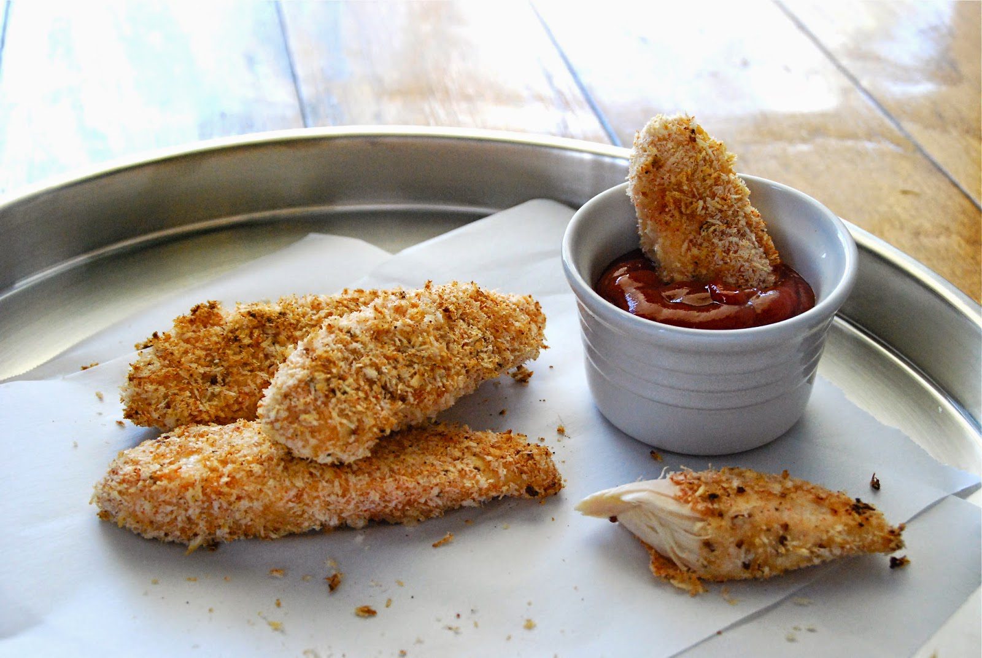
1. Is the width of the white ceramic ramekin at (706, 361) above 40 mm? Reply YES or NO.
YES
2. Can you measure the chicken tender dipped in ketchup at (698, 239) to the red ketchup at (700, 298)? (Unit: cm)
approx 2.1 cm
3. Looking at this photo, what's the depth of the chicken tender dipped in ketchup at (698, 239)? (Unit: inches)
14.4 in from the camera.
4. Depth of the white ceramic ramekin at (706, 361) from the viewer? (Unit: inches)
The camera is 13.4 in from the white ceramic ramekin at (706, 361).
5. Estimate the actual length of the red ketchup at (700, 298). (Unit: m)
Roughly 0.056 m.
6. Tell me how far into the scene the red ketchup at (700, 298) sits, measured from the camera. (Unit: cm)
Roughly 35.3 cm.
